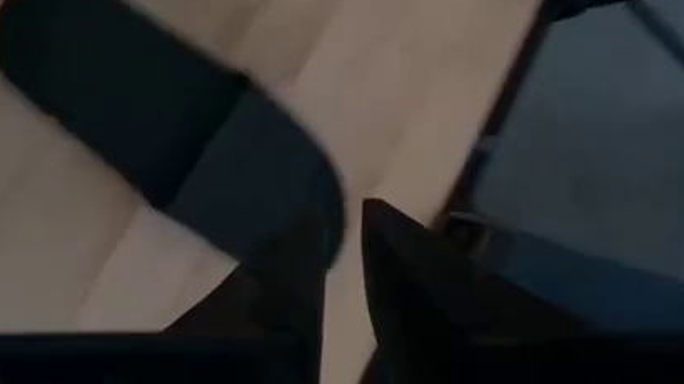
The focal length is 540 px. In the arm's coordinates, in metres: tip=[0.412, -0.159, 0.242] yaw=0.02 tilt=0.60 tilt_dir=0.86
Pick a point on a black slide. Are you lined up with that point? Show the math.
Black slide: pixel (157, 131)
Going straight down, the gripper lands at: (158, 198)
Error right in the picture ≈ 0.001 m
Error up in the picture ≈ 0.038 m
Picture right, in the arm's axes = (cos(yaw), sin(yaw)) = (cos(0.02), sin(0.02)) = (1.000, 0.020)
Picture up, in the arm's axes = (-sin(yaw), cos(yaw)) = (-0.020, 1.000)
Move = error right × picture right + error up × picture up = 0.001 × (1.000, 0.020) + 0.038 × (-0.020, 1.000) = (0.000, 0.038) m
New position = tip + move = (0.412, -0.159) + (0.000, 0.038) = (0.412, -0.121) m
Length of the move = √(0.000² + 0.038²) = 0.038 m
Lined up (within 0.02 m)? 0.038 ≥ 0.02, so no
